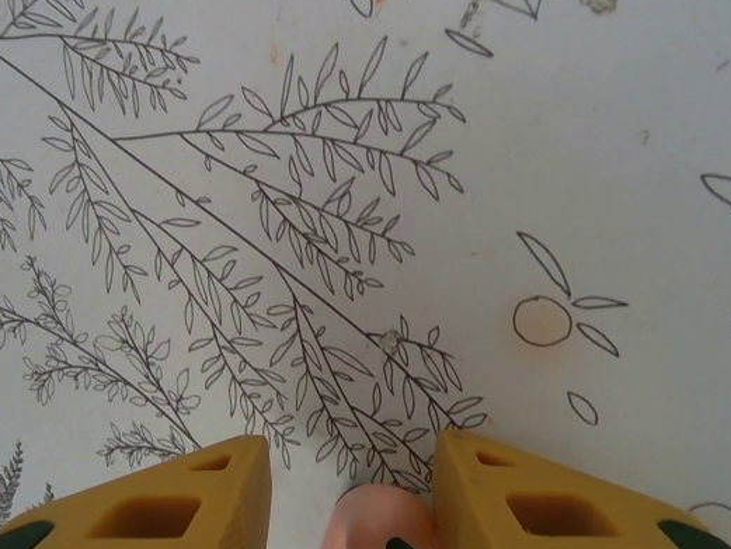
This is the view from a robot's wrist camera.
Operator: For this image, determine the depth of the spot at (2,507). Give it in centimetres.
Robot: 14.4 cm
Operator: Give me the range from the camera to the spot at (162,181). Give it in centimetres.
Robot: 10.4 cm
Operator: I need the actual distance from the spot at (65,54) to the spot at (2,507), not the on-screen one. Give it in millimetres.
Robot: 118 mm
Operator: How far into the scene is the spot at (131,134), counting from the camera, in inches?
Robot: 4.1 in
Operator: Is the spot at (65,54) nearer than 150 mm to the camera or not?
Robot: yes
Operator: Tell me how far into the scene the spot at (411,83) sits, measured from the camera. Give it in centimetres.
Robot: 8.4 cm
